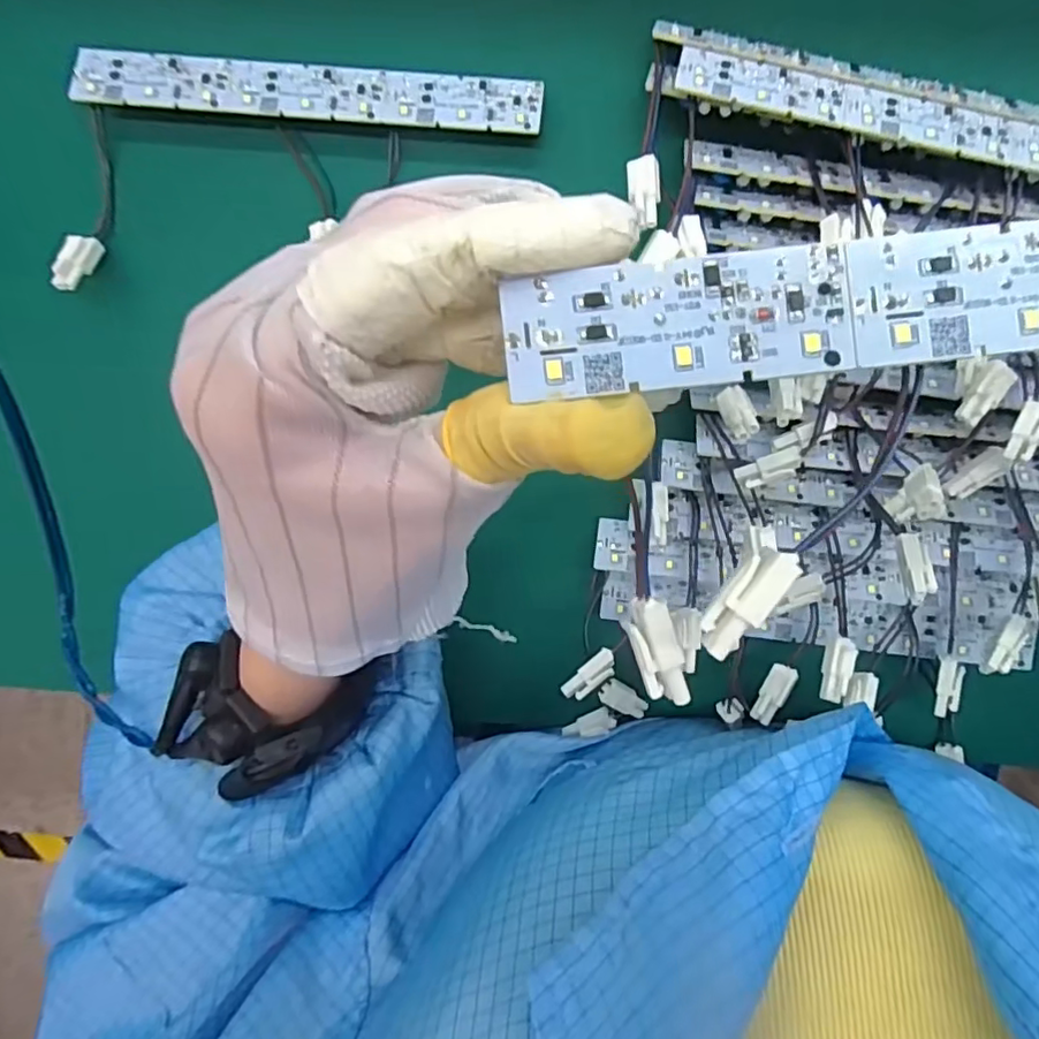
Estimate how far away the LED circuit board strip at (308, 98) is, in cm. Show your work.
Endpoints: (70, 75), (542, 110)
True size ≈ 19.9 cm
Size in the image = √((542 - 70)² + (110 - 75)²) = 473 px
Focal length ≈ 660 px
Depth = focal length × true size / size in the image = 660 × 19.9 / 473 = 27.8 cm
